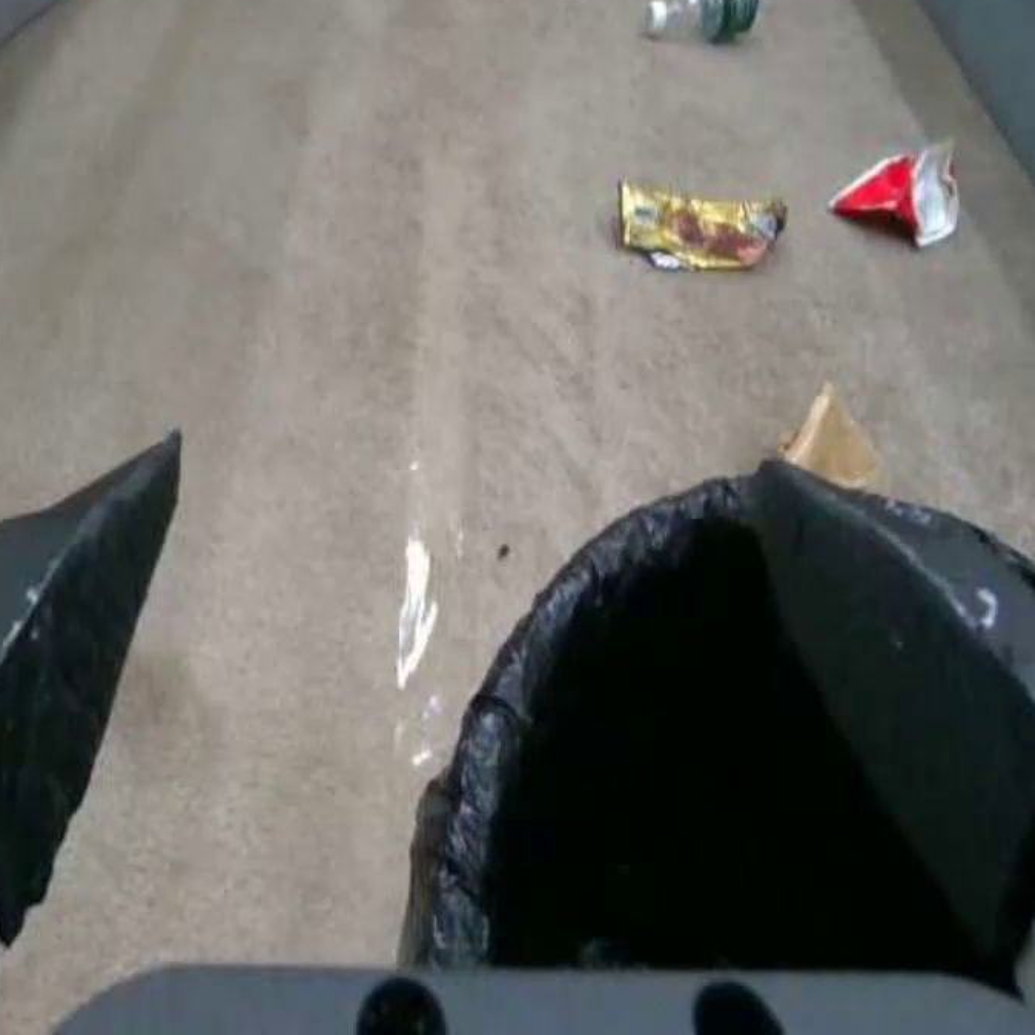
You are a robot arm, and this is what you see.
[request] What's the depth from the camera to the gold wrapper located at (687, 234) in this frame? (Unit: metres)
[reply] 0.790
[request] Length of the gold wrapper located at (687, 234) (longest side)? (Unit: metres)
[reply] 0.165
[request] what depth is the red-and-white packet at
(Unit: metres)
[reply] 0.839
